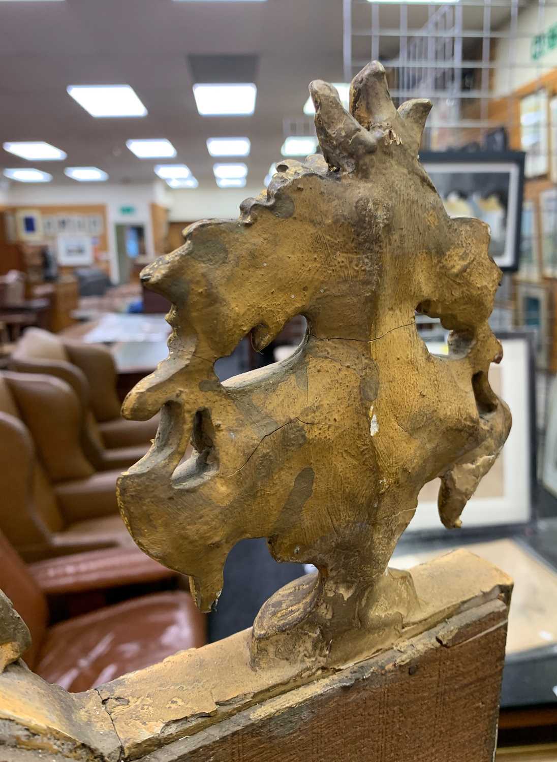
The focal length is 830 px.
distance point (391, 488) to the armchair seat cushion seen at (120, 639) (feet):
3.4
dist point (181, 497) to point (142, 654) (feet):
3.0
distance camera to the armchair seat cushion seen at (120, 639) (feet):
7.1
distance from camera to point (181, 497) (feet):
4.5
